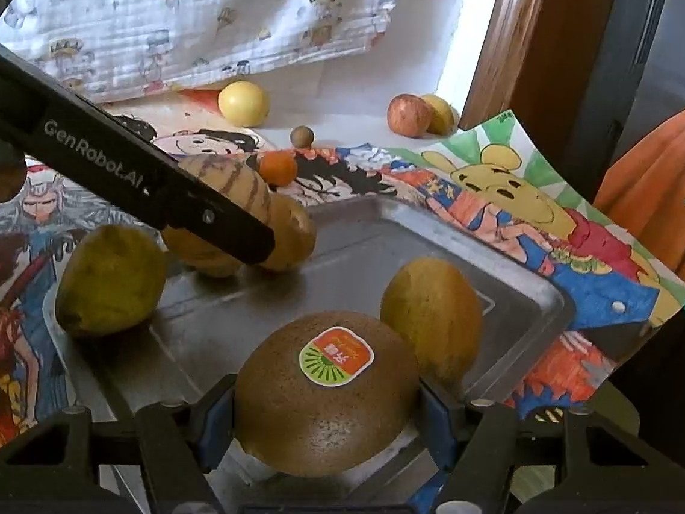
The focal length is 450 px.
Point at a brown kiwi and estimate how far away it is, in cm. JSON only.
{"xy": [325, 396], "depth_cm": 11.1}
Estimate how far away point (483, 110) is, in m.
0.62
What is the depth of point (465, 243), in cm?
35.0
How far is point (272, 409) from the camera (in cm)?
11.2
